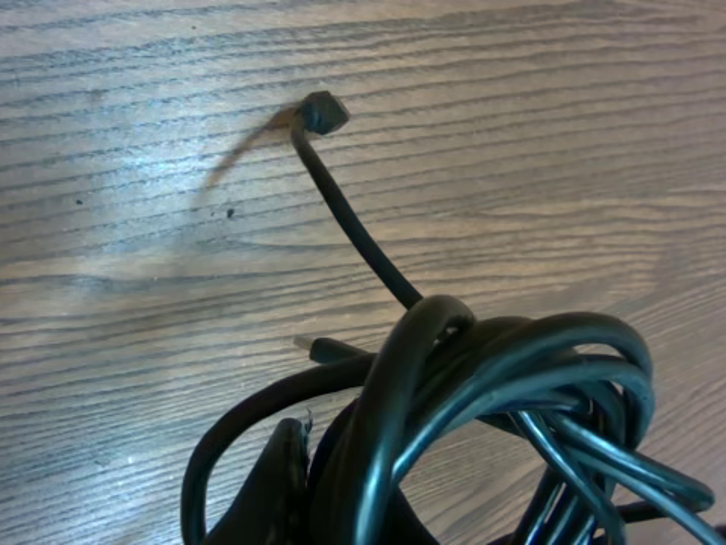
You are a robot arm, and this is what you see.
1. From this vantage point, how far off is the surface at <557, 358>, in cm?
8.9 centimetres
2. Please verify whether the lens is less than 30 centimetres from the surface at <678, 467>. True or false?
false
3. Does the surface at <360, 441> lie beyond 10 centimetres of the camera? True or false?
false
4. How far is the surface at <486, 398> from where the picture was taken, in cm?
7.8 centimetres
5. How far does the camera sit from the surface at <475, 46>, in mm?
261 millimetres
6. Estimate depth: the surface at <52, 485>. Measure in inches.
7.0 inches
